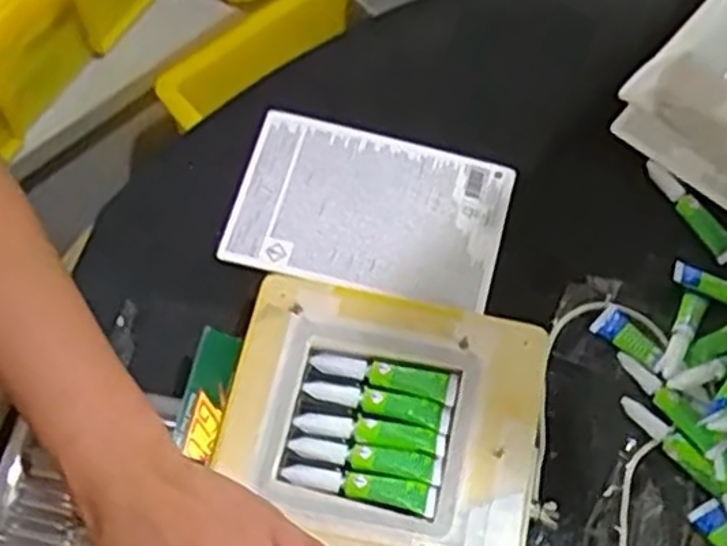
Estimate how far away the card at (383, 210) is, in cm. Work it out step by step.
Opposite edges: (239, 187), (499, 246)
Physical size: about 17.3 cm
Size in pixels = sqrt((499 - 239)^2 + (246 - 187)^2) = 267 px
Focal length: about 840 px
Distance = focal length * physical size / size in pixels = 840 * 17.3 / 267 = 54.4 cm
